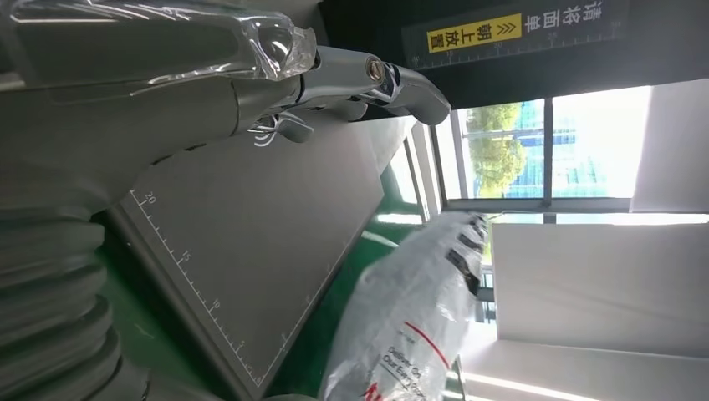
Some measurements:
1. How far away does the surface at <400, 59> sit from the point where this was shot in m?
0.353
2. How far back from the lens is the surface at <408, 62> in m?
0.351
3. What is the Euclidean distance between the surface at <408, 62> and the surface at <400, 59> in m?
0.009
